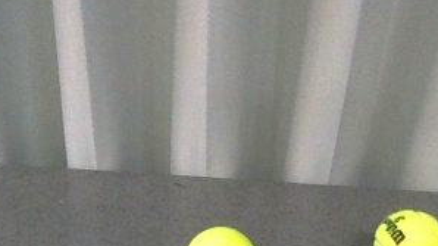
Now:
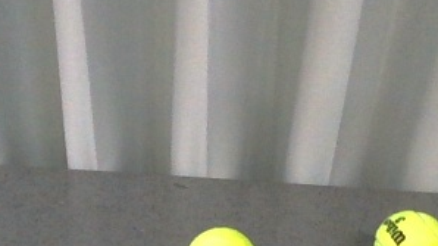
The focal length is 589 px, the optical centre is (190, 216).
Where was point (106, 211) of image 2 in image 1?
[105, 210]
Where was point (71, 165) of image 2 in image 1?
[70, 165]
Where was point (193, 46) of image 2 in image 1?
[192, 45]
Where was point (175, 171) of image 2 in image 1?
[175, 171]
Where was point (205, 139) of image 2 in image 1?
[204, 138]
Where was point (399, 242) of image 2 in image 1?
[398, 241]
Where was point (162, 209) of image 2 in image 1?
[161, 209]
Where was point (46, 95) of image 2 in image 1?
[45, 94]
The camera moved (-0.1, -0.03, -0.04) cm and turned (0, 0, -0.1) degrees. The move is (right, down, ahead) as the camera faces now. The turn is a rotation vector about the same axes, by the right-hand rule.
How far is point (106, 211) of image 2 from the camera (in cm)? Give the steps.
Match in image 1: (105, 210)
Lens distortion: small
Corrected for the turn = (105, 210) rotated by (0, 0, 0.1) degrees = (105, 210)
Disparity in x = 105 - 106 = -1 px, too small to triangulate
Estimated depth ≈ 67.6 cm
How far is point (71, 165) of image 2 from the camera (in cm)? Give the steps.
Match in image 1: (70, 165)
Lens distortion: small
Corrected for the turn = (70, 165) rotated by (0, 0, 0.1) degrees = (70, 165)
Disparity in x = 70 - 71 = -1 px, too small to triangulate
Estimated depth ≈ 77.5 cm
